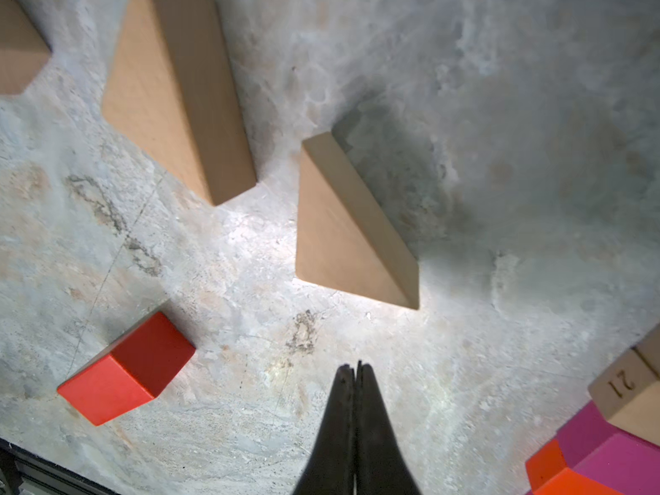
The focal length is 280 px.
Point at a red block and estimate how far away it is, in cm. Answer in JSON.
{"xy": [125, 377], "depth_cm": 13.1}
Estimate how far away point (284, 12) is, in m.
0.090
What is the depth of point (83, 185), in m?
0.128
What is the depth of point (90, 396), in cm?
13.9
